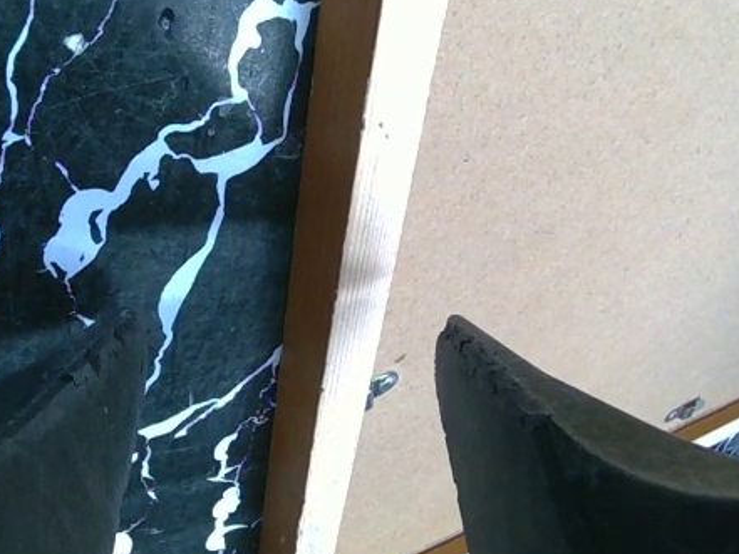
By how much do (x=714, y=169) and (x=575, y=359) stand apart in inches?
3.01

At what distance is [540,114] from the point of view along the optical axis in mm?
176

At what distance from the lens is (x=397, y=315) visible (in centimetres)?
19.1

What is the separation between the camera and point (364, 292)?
0.540 feet

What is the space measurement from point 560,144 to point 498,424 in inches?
4.01

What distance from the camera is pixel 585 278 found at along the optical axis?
23.2 centimetres

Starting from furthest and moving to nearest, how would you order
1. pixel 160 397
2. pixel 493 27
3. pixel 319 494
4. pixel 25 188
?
1. pixel 319 494
2. pixel 160 397
3. pixel 493 27
4. pixel 25 188

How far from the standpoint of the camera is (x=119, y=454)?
0.125m

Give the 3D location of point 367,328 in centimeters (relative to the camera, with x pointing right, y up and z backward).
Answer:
(-0.1, -1.2, -17.3)

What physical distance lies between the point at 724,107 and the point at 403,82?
129 millimetres

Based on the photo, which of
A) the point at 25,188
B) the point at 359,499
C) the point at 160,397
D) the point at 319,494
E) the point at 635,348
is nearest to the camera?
the point at 25,188

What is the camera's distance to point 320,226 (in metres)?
0.158

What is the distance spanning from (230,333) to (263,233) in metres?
0.029

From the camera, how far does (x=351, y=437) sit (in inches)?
7.74

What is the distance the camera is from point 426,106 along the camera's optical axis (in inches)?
6.09

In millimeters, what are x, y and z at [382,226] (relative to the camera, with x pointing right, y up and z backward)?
(3, 11, -156)

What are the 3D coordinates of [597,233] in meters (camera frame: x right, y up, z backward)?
(0.067, 0.013, -0.221)

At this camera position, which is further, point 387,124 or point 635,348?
point 635,348

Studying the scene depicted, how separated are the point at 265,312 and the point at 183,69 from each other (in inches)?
2.68

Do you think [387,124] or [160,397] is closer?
[387,124]

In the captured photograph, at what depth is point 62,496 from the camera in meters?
0.095

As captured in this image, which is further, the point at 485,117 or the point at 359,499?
the point at 359,499

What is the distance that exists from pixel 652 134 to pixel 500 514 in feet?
0.455
